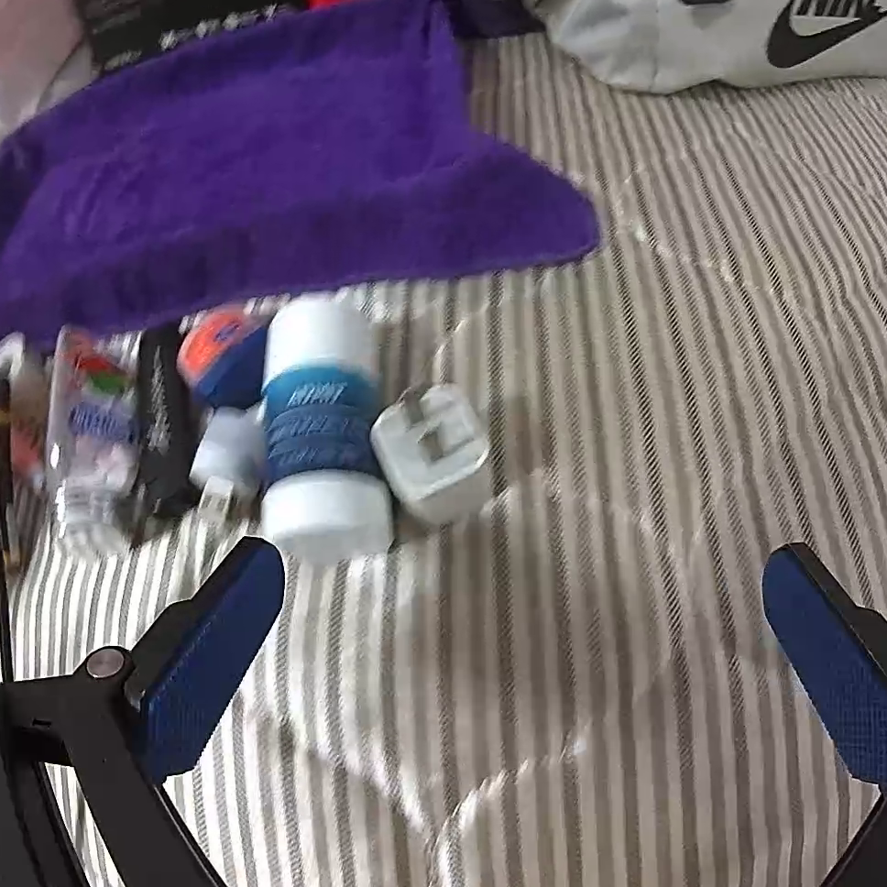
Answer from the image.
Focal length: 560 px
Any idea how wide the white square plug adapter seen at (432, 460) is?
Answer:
~2.9 centimeters
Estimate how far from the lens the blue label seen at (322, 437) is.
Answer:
~14.3 centimeters
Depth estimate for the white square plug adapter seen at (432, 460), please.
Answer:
~14.3 centimeters
